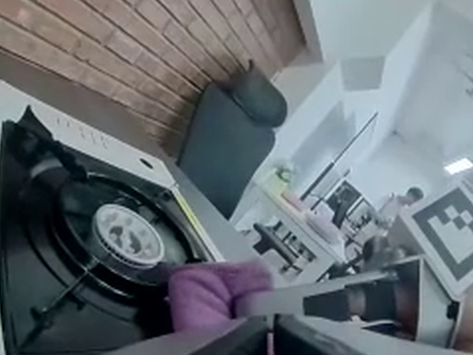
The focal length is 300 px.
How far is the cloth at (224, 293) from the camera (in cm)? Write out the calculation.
Real size ≈ 7.0 cm
Edges: (167, 300), (267, 288)
Size in the image = √((267 − 167)² + (300 − 288)²) = 101 px
Distance = focal length × real size ÷ size in the image = 300 × 7.0 ÷ 101 = 20.8 cm
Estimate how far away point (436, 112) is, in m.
4.09
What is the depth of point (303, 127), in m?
1.65
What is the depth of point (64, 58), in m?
0.61
